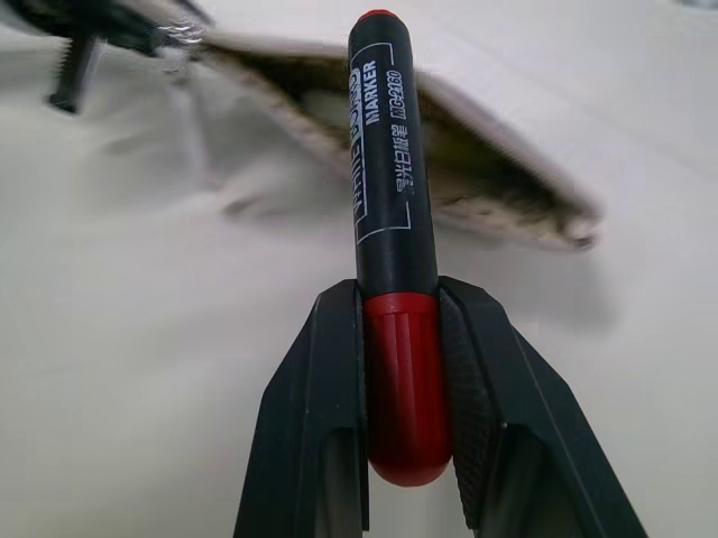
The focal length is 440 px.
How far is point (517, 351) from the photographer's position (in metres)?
0.07

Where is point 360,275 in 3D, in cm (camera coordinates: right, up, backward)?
(0.2, -0.1, -9.3)

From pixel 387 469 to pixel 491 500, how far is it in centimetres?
1.8

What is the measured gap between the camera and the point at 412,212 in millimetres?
94

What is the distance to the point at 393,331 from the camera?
0.08m

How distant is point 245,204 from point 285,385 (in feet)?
0.52

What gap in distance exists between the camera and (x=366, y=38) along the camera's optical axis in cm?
11.3

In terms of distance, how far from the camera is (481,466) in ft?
0.20

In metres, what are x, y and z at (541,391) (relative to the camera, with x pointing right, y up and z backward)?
(0.027, -0.017, -0.062)

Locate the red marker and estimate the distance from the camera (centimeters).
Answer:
[392, 192], 9.5 centimeters

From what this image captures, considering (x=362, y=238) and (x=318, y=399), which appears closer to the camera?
(x=318, y=399)

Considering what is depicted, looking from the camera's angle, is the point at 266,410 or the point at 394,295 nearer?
the point at 266,410

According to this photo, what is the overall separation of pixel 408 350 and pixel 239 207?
5.94 inches

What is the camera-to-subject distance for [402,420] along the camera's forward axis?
75 millimetres

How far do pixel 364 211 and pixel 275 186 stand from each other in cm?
13.3

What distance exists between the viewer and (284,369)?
0.07m

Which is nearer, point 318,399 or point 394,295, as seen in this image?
point 318,399

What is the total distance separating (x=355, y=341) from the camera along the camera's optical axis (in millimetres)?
71
